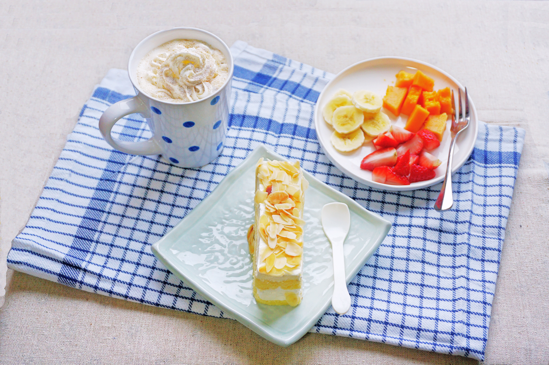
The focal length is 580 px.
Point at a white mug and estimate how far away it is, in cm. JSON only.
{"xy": [171, 118], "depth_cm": 51.4}
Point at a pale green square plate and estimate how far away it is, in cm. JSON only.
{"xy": [230, 260], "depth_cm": 52.4}
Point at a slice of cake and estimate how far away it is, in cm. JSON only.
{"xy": [278, 232], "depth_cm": 48.0}
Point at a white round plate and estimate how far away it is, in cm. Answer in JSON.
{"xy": [378, 84], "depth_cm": 64.8}
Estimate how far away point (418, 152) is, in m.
0.59
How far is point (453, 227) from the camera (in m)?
0.56
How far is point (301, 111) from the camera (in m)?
0.64
